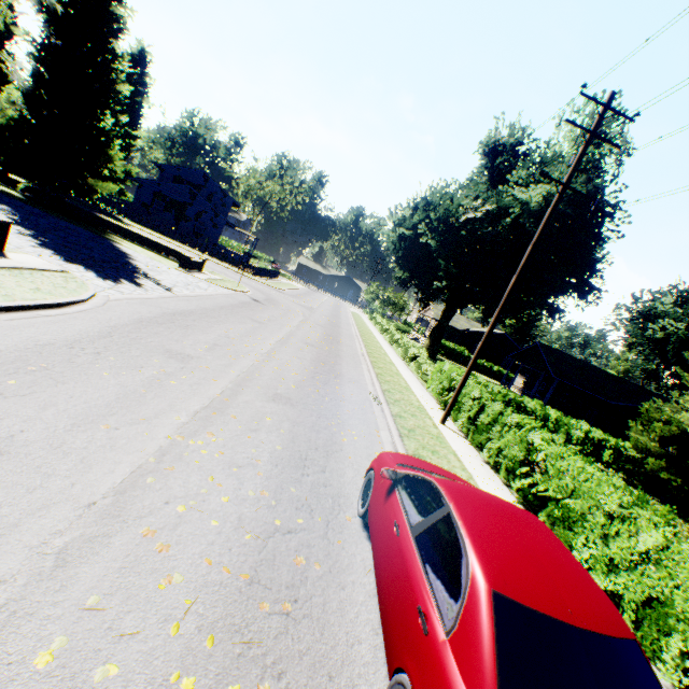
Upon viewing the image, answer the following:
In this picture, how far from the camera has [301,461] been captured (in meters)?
6.20

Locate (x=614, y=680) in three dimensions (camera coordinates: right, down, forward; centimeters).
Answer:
(183, 228, 233)

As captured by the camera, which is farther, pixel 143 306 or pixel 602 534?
pixel 143 306

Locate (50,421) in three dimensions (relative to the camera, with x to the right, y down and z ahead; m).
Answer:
(-3.83, 1.00, 4.48)

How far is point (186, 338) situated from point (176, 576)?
7.47 meters

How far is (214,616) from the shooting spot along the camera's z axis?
3084 mm

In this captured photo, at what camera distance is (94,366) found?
6227 mm

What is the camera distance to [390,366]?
782 inches

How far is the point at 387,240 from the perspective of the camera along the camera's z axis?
3794cm

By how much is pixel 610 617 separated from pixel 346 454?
4.91 meters

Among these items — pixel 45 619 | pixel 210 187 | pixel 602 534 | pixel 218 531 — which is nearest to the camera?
pixel 45 619

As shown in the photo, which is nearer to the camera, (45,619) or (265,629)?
(45,619)

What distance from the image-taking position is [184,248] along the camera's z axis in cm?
3534

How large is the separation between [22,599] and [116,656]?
0.86 meters

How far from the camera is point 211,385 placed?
7.54m

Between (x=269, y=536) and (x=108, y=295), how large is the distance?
31.2 feet

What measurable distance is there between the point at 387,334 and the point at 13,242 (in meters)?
28.4

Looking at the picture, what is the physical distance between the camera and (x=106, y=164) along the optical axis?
866 inches

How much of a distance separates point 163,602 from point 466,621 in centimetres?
254

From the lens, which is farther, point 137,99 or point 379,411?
point 137,99

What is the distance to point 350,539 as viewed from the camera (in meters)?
4.80

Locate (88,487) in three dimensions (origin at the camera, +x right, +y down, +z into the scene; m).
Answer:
(-2.81, 1.57, 3.79)

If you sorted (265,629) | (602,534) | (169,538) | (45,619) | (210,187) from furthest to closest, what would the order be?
1. (210,187)
2. (602,534)
3. (169,538)
4. (265,629)
5. (45,619)
